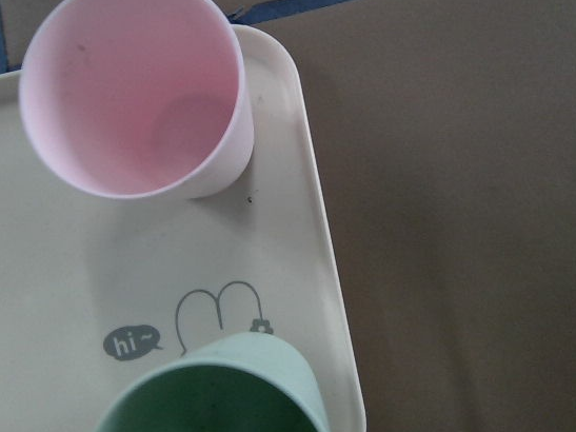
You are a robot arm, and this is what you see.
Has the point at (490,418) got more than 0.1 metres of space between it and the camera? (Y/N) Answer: Y.
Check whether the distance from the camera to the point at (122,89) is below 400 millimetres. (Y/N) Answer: Y.
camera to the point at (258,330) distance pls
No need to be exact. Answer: 23 centimetres.
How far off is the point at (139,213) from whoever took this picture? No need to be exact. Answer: 24 centimetres.
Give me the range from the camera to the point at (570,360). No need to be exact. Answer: 22 centimetres.
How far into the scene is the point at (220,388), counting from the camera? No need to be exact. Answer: 22 centimetres.
